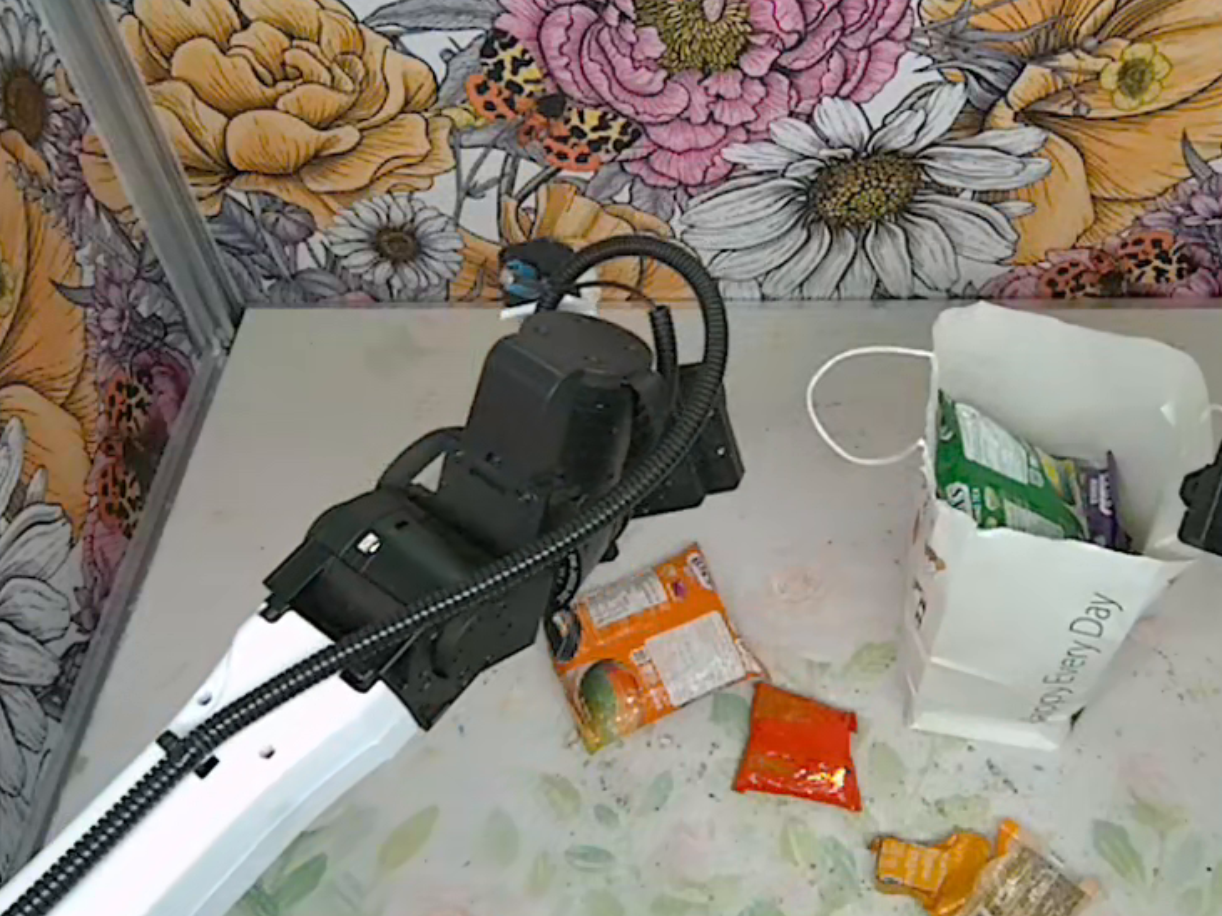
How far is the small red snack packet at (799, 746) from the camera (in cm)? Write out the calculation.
Real span: about 9.2 cm
Opposite edges: (737, 736), (861, 755)
Span in pixels = sqrt((861 - 737)^2 + (755 - 736)^2) = 125 px
Focal length: about 1270 px
Distance from the camera = focal length * real span / span in pixels = 1270 * 9.2 / 125 = 93.5 cm
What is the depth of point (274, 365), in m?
1.198
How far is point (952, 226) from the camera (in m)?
1.201
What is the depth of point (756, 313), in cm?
127.0
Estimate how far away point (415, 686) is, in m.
0.469
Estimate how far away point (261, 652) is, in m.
0.466
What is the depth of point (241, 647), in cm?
46.6
